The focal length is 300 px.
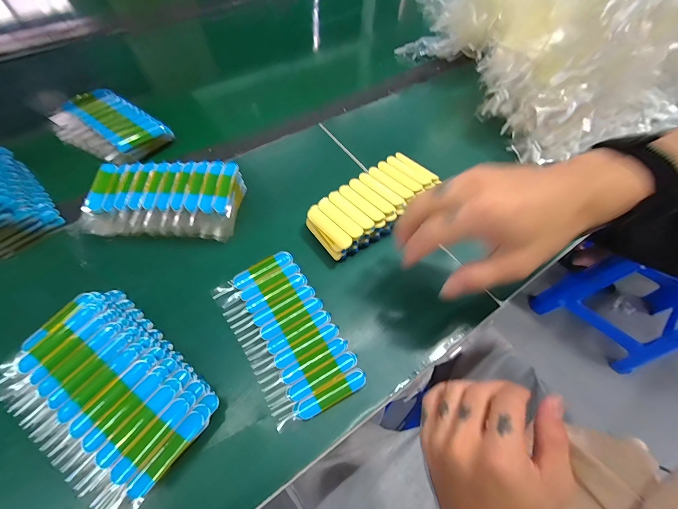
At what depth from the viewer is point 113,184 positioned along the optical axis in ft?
1.107

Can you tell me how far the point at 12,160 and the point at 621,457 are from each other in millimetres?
816

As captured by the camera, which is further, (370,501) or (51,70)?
(51,70)

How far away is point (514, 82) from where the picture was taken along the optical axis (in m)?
0.431

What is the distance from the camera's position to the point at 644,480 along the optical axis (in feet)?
1.105

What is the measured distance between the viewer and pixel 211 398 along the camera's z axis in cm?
24.4

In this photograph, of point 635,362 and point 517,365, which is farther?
point 635,362

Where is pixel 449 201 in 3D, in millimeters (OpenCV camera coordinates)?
(77, -37, 211)

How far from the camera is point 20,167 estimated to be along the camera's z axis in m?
0.381

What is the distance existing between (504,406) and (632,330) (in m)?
1.406

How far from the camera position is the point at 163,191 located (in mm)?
327

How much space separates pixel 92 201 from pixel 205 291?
152mm

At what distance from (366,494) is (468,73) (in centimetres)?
64.6

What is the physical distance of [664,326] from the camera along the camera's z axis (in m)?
1.116

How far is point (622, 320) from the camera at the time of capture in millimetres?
1167

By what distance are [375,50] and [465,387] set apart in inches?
75.11

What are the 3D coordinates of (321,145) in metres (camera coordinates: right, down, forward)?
(-0.026, -0.164, 0.453)

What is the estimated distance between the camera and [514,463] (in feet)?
0.585

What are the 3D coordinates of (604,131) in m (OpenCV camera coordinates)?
(0.376, -0.174, 0.428)

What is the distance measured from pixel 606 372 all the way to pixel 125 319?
1.399 m

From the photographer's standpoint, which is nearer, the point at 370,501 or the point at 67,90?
the point at 370,501

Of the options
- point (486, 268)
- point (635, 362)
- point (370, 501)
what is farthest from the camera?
point (635, 362)

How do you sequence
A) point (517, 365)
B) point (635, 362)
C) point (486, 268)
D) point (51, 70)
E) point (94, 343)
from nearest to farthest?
point (486, 268) < point (94, 343) < point (517, 365) < point (635, 362) < point (51, 70)
